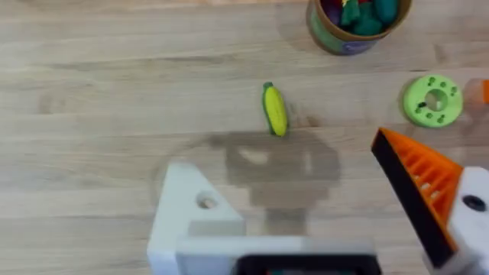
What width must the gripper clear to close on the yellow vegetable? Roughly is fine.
About 37 mm.
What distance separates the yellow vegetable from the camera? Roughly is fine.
About 475 mm.
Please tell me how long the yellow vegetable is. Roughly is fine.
About 96 mm.
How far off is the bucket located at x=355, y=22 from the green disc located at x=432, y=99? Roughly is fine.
About 200 mm.
